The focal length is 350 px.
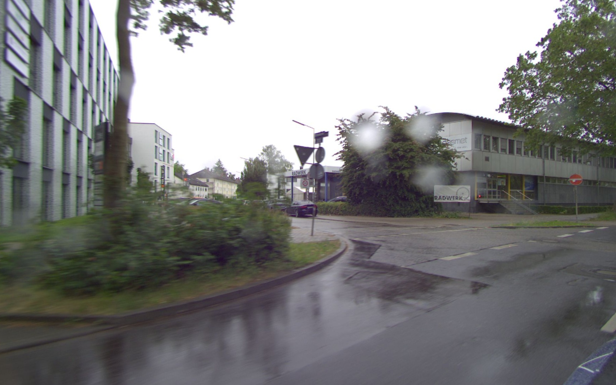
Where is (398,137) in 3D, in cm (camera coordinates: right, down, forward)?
(672, -393, 2601)

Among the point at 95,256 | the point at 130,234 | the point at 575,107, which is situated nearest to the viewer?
the point at 95,256

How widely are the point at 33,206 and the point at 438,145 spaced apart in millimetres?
27992

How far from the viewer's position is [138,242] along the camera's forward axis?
5.51 meters

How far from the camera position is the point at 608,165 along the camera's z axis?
48906mm

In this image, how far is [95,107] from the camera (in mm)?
34227

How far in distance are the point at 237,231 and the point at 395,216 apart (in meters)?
21.7

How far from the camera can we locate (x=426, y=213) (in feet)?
86.3

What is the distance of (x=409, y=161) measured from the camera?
25.4 meters

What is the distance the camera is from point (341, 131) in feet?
95.1

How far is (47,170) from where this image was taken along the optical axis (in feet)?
66.7

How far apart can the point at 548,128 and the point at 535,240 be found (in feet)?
69.5

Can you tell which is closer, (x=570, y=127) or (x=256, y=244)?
(x=256, y=244)

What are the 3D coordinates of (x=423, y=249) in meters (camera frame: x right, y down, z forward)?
(3.15, 1.49, 9.59)

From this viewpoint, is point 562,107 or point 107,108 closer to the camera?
point 562,107

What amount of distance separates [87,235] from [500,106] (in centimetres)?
2933

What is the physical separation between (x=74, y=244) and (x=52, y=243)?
2.55 feet

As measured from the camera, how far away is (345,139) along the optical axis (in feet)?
98.0

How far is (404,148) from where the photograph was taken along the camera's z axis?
26.2 meters

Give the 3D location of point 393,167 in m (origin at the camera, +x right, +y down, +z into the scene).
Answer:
(6.23, -1.74, 25.40)

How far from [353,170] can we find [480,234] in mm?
15563

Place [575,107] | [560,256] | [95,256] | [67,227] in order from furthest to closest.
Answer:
[575,107] > [560,256] > [67,227] > [95,256]

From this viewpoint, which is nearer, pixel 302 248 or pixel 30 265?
pixel 30 265
